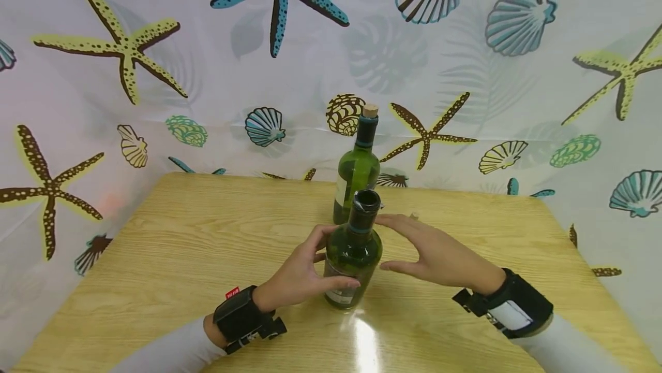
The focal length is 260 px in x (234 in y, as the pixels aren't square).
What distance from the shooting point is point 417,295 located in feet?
1.556

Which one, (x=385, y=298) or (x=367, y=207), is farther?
(x=385, y=298)

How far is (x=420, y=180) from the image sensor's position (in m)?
0.666

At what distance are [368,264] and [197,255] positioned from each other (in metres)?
0.368

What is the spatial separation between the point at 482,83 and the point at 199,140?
587mm

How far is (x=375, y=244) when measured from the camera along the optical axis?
13.35 inches

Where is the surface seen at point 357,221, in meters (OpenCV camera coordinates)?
(0.031, 0.043, 0.285)

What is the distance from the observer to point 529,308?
0.915 ft

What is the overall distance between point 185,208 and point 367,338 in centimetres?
48.9

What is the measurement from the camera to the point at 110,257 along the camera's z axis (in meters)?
0.508

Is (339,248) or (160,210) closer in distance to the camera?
(339,248)

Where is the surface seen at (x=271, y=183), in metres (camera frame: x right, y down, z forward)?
(-0.151, -0.006, 0.679)

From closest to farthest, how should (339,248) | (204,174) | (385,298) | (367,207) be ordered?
(367,207), (339,248), (385,298), (204,174)

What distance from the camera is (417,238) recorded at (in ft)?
1.126

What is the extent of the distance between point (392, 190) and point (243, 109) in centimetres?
41.5

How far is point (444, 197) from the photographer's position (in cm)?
68.1

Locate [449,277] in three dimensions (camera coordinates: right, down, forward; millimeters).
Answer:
(146, 124, 316)

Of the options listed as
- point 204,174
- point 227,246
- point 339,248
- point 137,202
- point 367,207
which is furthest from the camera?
point 204,174

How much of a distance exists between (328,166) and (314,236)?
0.975 feet

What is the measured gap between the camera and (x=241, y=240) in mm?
550

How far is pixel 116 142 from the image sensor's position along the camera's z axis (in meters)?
0.505

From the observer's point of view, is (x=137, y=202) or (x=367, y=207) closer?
(x=367, y=207)

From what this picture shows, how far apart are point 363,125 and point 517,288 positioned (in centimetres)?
29.3
